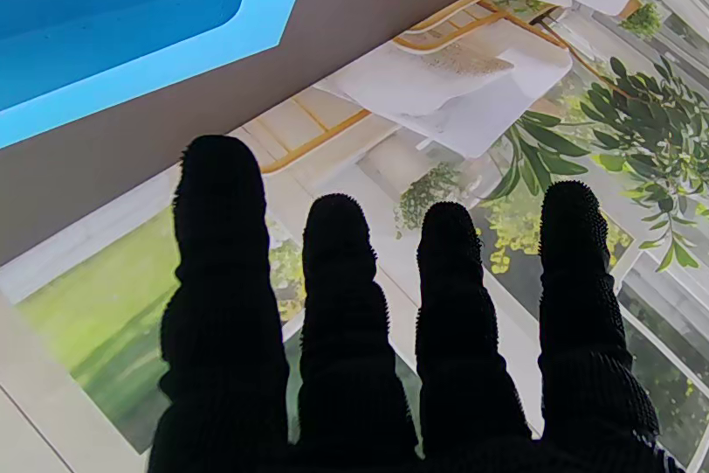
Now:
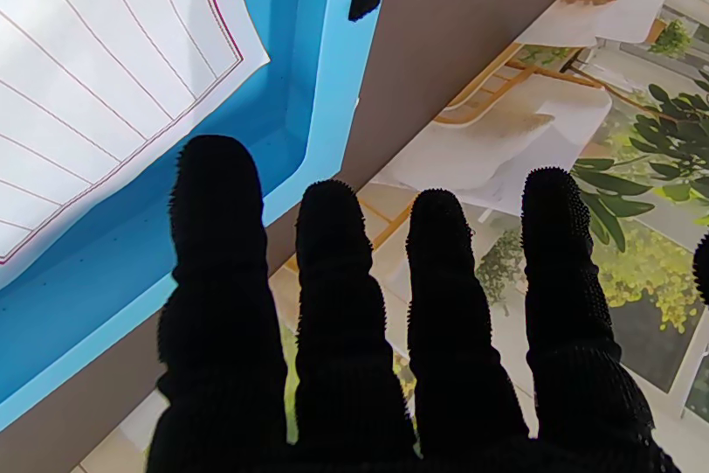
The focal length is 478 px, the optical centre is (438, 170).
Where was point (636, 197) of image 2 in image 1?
[573, 158]
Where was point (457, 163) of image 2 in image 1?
[408, 88]
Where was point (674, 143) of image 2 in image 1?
[621, 117]
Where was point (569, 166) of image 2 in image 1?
[517, 116]
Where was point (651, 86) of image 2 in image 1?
[613, 59]
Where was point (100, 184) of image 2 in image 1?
out of view
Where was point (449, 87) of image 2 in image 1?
[416, 11]
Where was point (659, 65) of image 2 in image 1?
[625, 41]
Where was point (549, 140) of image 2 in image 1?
[504, 87]
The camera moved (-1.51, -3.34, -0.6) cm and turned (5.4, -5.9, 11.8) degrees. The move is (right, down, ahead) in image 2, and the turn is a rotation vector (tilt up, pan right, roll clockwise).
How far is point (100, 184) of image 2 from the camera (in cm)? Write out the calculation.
Match in image 1: out of view, so can't triangulate
Estimated depth ≈ 24.1 cm
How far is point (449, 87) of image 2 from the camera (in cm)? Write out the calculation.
Match in image 1: (416, 11)
Lens distortion: small
Corrected for the turn = (416, 11) rotated by (-5.4, 5.9, -11.8) degrees = (438, 62)
Shift in y = 62 - 87 = -25 px
Pixels from centre = 62 - 170 = -108 px
Depth = (focal length * move down - pixels from centre * move ahead) / shift = (478 * (-3.34) - (-108) * (-0.6)) / (-25) = (-1596.52 - 64.8) / (-25) = -1661.32 / (-25) = 66.5 cm
